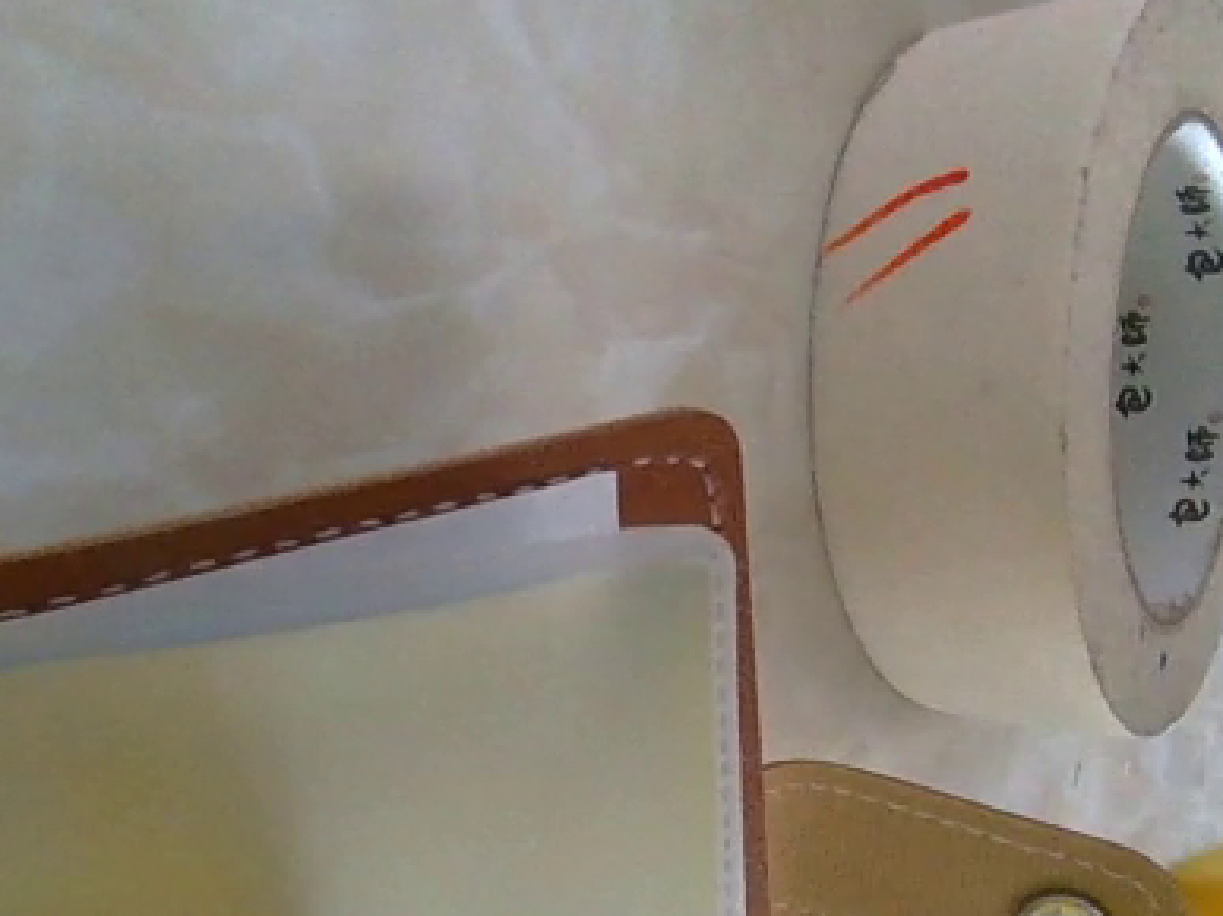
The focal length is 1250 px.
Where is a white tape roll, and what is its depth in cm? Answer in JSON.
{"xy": [1044, 282], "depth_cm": 15.6}
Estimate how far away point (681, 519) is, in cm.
9.6
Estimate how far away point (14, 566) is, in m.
0.09
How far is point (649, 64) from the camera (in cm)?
14.4
